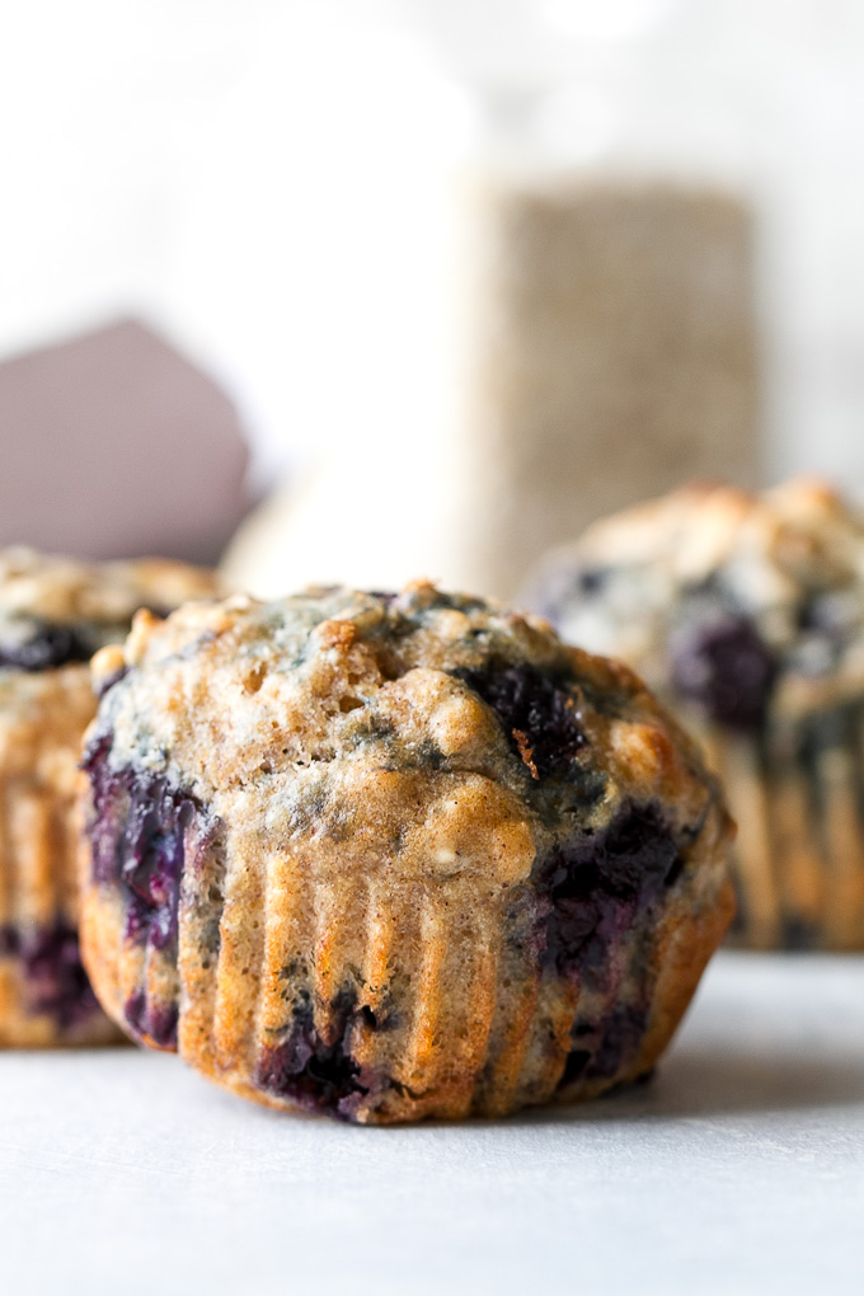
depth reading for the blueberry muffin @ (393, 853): 25.9 cm
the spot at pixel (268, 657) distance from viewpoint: 27.3 cm
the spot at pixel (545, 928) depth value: 26.5 cm
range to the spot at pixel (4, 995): 30.6 cm
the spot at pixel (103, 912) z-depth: 27.8 cm
